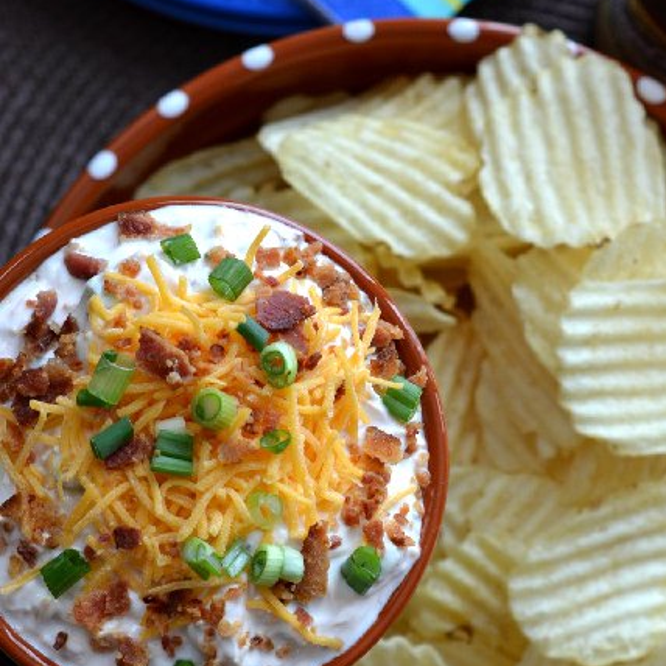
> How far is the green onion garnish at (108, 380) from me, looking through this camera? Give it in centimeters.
42.1 cm
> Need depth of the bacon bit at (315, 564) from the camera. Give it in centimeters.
43.0 cm
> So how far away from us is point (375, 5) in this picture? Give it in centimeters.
59.5 cm
